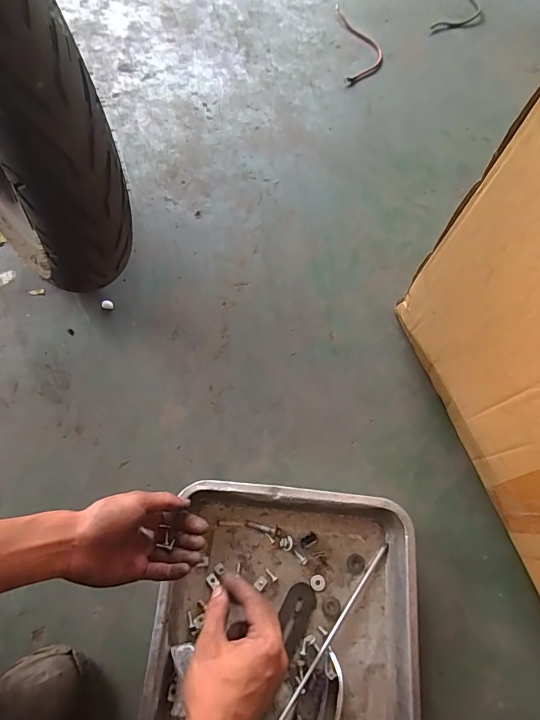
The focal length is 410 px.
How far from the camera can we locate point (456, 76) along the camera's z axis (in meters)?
0.871

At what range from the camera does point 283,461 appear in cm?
56.1

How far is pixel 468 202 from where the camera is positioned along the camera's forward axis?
1.496 ft

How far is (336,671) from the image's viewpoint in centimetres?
45.0

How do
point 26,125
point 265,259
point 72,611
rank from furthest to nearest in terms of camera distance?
point 265,259, point 72,611, point 26,125

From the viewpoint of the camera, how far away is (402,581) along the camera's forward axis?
0.469m

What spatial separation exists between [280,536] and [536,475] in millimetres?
298

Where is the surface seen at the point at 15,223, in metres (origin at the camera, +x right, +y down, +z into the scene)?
(-0.355, -0.190, 0.579)

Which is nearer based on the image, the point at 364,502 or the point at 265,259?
the point at 364,502

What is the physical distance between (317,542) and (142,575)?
0.217 m

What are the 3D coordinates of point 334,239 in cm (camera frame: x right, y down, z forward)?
(11.1, -20.5, 71.4)

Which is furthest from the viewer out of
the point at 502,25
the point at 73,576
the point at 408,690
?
the point at 502,25

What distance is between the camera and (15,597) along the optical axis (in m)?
0.477

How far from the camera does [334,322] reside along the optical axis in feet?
2.130

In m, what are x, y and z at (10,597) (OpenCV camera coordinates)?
(-0.310, 0.284, 0.476)

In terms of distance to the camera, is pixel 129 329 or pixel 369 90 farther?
pixel 369 90

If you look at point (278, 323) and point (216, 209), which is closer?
point (278, 323)

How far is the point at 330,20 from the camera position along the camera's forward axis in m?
0.937

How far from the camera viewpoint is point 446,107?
83.8 cm

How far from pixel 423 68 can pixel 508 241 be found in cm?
68.4

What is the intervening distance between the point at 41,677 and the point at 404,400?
55.0 cm

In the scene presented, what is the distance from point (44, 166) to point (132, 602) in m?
0.477

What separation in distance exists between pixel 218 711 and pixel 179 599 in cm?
18.3
